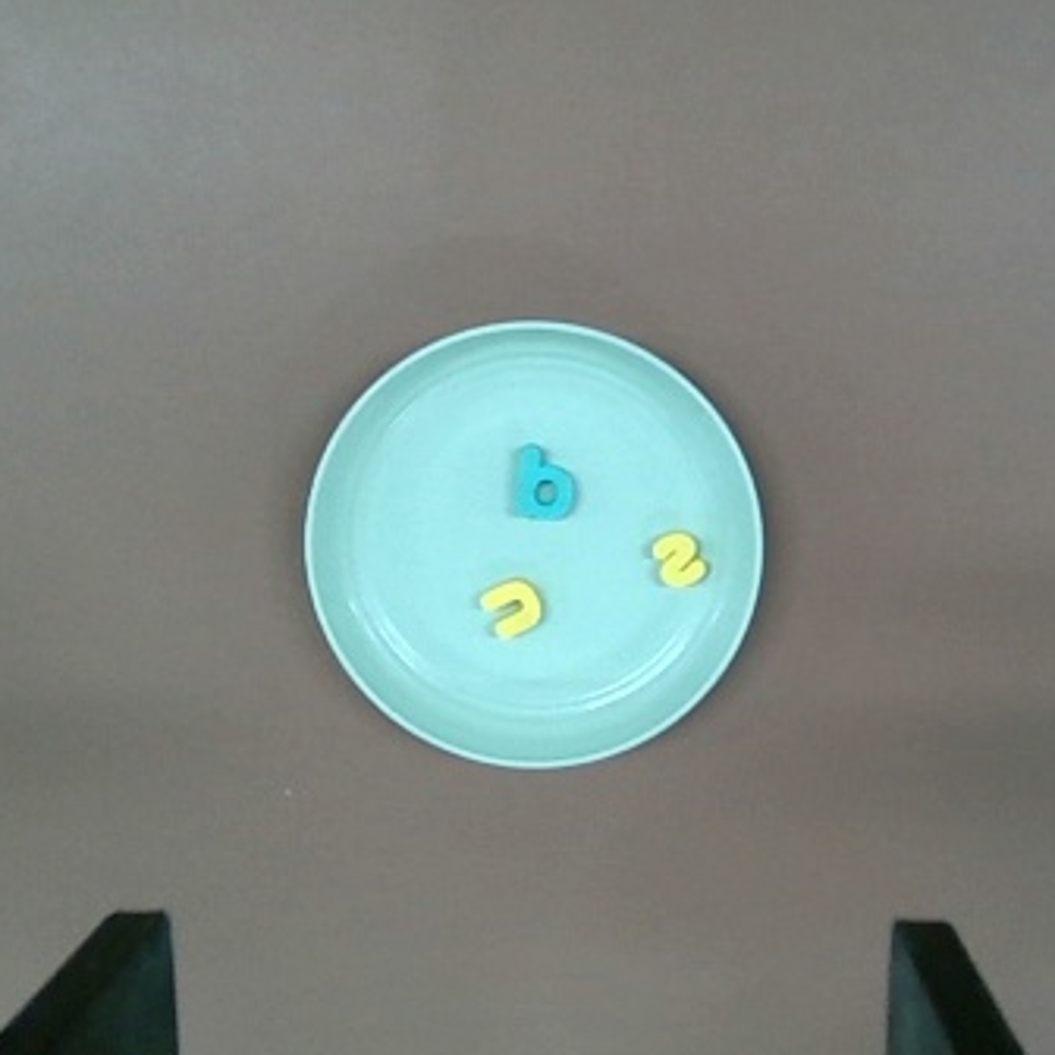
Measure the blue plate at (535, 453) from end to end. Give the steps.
Real size ≈ 19.9 cm
Edge pixels: (306, 546), (761, 546)
Size in pixels = 761 - 306 = 455 px
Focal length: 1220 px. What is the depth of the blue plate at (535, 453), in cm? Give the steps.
Distance from the camera = focal length · real size / size in pixels = 1220 · 19.9 / 455 = 53.4 cm
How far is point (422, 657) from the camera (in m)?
0.555
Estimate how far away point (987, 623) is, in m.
0.561
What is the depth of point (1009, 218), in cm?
52.7
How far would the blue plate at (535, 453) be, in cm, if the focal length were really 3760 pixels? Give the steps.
Distance from the camera = focal length · real size / size in pixels = 3760 · 19.9 / 455 = 164.4 cm
